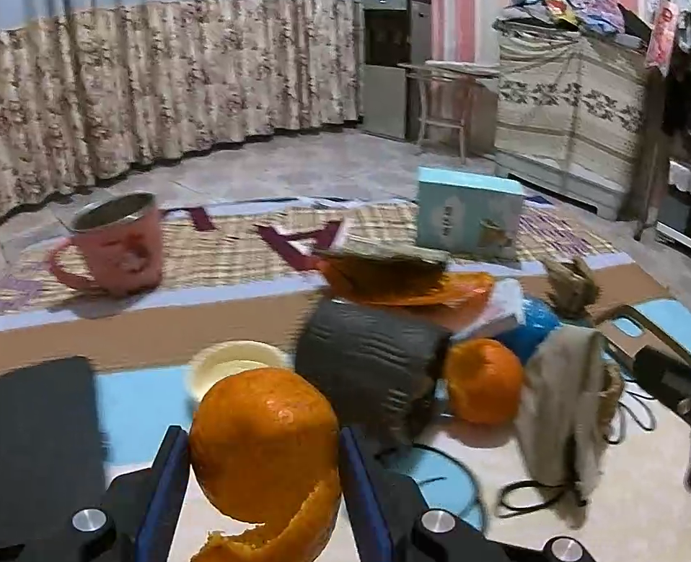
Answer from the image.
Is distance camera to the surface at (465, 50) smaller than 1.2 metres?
No
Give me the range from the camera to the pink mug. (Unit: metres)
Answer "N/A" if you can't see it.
0.320
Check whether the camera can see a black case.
Yes
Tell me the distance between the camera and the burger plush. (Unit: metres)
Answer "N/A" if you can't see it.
N/A
